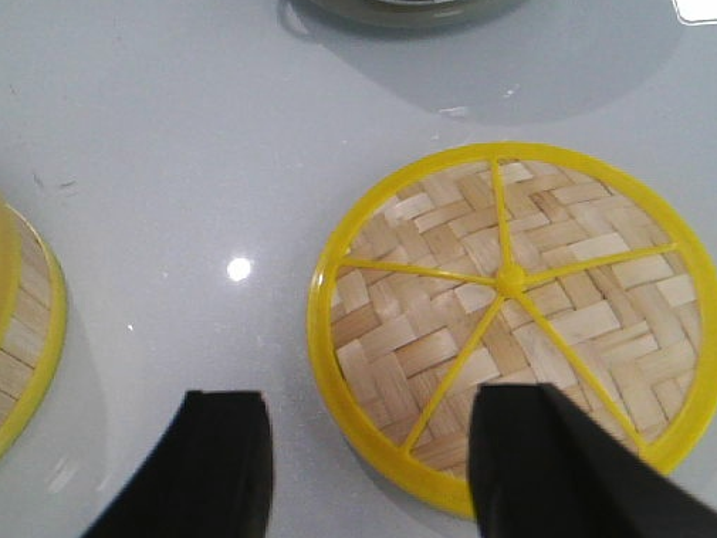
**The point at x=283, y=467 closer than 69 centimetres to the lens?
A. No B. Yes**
B

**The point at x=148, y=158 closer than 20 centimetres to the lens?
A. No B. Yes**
A

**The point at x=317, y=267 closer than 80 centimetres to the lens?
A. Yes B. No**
A

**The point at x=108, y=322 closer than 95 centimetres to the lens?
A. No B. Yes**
B

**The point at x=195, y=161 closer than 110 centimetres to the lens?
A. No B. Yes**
B

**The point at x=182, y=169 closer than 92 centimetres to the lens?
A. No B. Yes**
B

